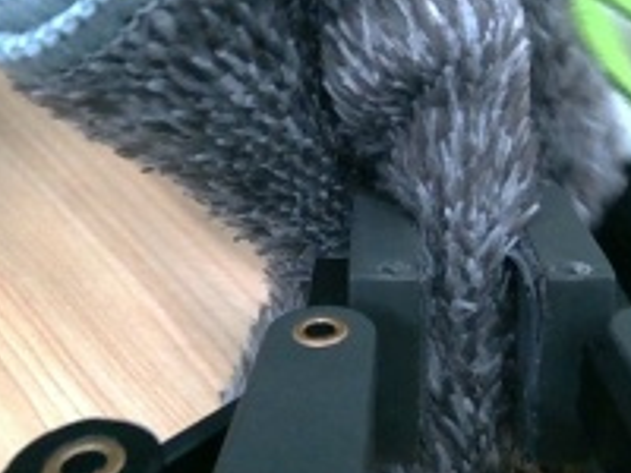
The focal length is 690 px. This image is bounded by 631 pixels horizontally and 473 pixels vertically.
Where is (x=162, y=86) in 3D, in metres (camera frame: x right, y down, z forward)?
(-0.018, -0.018, 0.085)

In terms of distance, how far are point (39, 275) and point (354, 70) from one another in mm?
181

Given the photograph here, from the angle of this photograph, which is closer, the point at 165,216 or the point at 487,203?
the point at 487,203

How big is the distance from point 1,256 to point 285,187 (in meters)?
0.17

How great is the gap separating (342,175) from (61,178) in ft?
0.59

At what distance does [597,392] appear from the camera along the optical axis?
0.238 ft

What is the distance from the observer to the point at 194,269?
22.5cm

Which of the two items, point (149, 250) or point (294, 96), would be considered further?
point (149, 250)

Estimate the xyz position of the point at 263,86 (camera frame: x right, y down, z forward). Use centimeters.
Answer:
(-0.6, -1.9, 8.7)

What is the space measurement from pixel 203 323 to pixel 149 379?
22 millimetres

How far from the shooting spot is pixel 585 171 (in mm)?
105

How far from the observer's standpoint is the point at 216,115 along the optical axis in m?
0.09

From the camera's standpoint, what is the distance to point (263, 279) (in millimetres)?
215

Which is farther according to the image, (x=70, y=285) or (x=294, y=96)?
(x=70, y=285)

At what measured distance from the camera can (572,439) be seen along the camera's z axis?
0.258 feet

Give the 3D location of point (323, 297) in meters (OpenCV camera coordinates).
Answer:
(0.001, 0.007, 0.086)

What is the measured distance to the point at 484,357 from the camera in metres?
0.08

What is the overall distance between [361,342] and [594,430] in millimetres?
28

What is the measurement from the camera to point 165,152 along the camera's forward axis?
0.307 ft

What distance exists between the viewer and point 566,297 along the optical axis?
2.91 inches

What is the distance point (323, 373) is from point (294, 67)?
4.2cm
